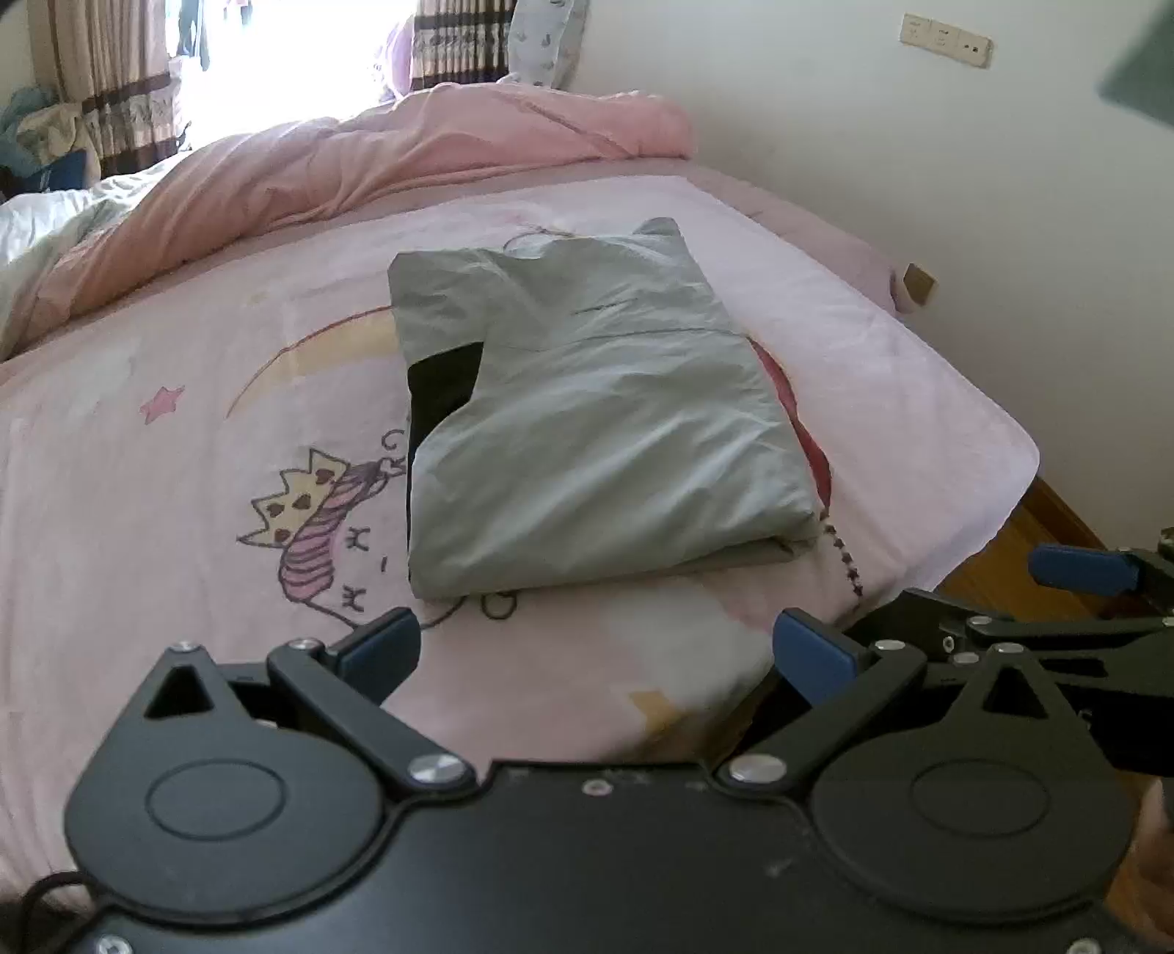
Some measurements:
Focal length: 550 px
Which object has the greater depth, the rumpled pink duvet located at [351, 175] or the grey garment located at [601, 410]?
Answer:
The rumpled pink duvet
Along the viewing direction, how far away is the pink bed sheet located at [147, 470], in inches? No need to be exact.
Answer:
About 15 inches
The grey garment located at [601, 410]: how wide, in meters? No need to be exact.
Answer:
About 0.29 meters
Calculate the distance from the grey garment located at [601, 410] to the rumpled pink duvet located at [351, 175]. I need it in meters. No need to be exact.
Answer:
About 0.78 meters
